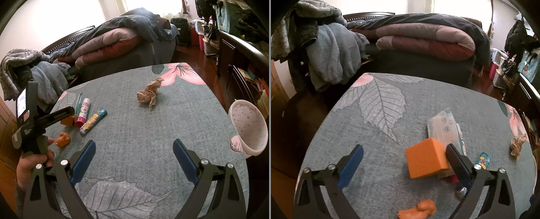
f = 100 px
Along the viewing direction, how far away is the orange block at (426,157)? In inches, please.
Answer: 3.6 inches
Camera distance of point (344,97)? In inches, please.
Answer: 8.2 inches
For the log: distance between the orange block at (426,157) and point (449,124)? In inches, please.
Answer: 2.5 inches
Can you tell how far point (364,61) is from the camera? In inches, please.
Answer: 21.1 inches
